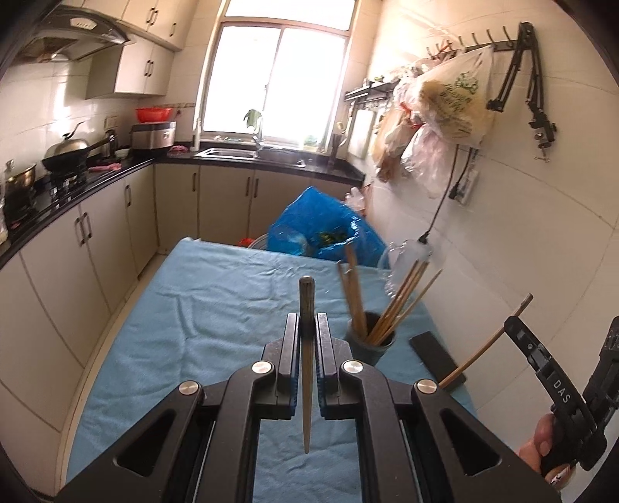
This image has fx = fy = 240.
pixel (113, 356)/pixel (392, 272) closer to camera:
Pixel (113, 356)
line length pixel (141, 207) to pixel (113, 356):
132 cm
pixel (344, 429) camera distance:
29 cm
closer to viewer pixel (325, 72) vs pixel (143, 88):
Pixel (143, 88)
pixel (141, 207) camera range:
125 cm
